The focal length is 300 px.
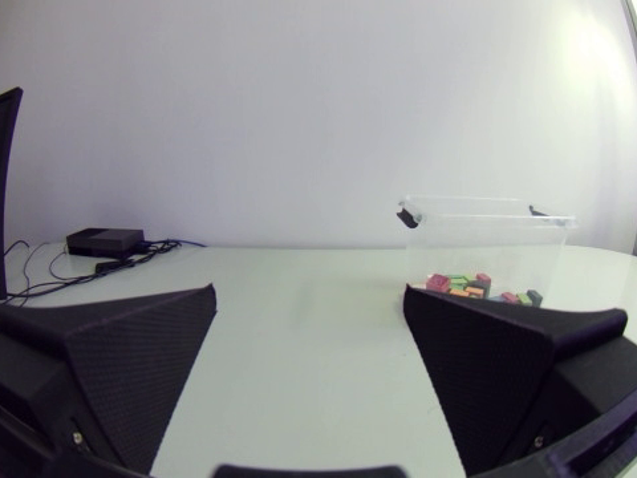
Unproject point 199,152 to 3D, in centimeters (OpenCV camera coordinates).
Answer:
(-32.5, -23.5, 75.3)

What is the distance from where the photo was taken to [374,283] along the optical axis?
0.59m

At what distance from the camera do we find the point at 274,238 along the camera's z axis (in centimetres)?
81.9

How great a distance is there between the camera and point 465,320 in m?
0.07

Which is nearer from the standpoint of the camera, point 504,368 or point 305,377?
point 504,368

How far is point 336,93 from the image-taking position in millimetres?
708

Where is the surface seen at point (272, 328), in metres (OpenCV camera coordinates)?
(-0.068, 0.135, 0.434)

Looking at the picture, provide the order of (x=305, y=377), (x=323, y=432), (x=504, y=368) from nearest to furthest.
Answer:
(x=504, y=368), (x=323, y=432), (x=305, y=377)

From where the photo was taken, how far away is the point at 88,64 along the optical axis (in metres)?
0.66

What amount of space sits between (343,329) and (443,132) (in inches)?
23.59

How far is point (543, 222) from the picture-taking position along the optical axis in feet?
1.12

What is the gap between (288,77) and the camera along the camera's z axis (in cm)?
69.6

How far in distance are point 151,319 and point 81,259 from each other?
0.85 metres

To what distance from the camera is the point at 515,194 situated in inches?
30.48

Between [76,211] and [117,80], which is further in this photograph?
[76,211]

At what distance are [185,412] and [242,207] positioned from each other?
1.989ft

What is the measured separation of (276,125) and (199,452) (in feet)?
2.36

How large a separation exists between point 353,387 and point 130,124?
2.915ft

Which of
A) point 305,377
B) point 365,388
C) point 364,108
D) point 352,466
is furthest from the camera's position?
point 364,108

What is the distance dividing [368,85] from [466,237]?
0.52 metres

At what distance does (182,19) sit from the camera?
63.5 cm

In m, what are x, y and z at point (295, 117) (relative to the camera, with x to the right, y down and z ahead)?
(-0.059, -0.311, 0.727)

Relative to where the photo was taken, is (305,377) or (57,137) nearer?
(305,377)
